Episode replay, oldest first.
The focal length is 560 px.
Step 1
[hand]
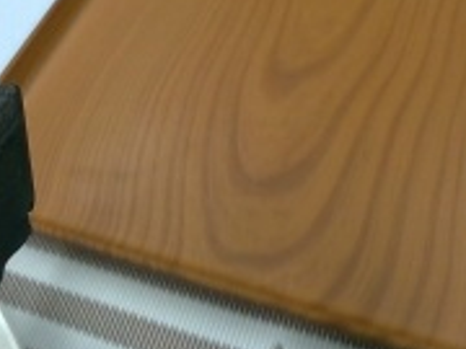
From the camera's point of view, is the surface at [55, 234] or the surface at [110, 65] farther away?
surface at [110, 65]

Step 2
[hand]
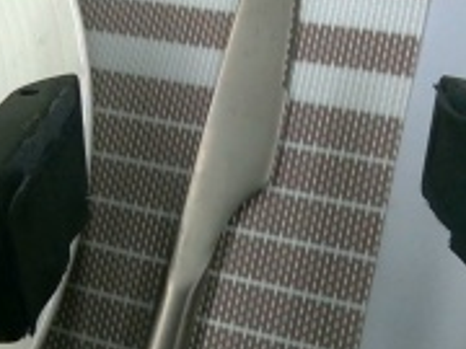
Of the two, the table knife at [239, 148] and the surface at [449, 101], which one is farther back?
table knife at [239, 148]

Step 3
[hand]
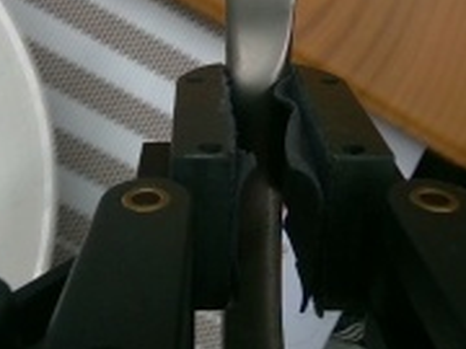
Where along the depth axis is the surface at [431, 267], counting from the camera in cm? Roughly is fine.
6

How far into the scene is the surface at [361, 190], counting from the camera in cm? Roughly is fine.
8

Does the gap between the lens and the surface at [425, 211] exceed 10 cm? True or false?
false

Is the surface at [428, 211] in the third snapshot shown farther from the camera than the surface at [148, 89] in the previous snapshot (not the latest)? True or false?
false

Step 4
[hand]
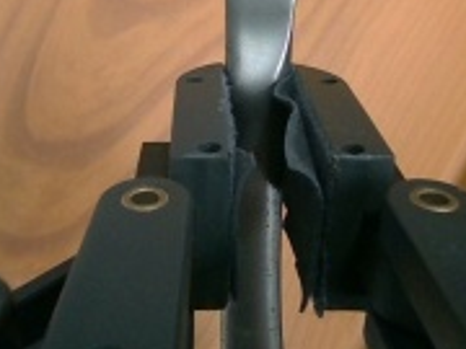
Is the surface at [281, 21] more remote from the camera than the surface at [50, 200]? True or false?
false

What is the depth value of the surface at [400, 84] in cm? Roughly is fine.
22

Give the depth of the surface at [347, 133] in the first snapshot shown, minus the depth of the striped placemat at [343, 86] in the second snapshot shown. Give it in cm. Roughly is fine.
7

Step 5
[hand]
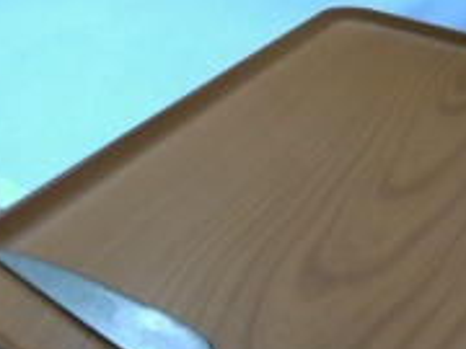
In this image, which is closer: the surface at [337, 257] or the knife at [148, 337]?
knife at [148, 337]

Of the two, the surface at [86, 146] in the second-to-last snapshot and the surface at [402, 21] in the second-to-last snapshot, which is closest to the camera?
surface at [86, 146] in the second-to-last snapshot

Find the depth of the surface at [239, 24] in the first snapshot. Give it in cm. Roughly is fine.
26

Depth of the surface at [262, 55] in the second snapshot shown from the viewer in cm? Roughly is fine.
16

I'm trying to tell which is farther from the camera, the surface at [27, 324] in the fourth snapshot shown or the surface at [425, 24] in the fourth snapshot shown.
surface at [425, 24] in the fourth snapshot shown

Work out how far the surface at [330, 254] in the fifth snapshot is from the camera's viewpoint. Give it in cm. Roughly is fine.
24

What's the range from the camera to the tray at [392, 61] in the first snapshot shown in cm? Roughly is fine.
24

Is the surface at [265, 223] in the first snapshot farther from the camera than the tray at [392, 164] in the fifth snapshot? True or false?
false

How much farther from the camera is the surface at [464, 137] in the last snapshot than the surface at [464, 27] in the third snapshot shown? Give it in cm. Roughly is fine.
11

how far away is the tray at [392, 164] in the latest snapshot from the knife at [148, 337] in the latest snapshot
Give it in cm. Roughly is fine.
16

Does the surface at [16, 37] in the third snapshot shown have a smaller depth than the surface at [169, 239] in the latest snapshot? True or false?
true

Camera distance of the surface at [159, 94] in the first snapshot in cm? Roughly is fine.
24

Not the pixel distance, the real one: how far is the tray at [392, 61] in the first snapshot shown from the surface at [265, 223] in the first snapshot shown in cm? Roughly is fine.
9

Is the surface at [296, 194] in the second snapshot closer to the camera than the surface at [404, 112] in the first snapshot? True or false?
true

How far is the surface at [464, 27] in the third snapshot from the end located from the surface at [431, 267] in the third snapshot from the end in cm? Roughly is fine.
18

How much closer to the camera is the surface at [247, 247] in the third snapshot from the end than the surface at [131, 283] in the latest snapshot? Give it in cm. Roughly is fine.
12

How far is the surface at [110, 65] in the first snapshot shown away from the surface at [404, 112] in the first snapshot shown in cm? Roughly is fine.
13

